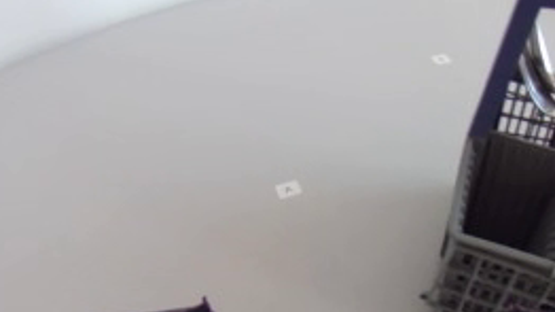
pixel (217, 30) depth (from camera): 573 mm
pixel (176, 143) camera range: 434 mm
est. distance pixel (90, 71) to pixel (524, 162): 489 mm
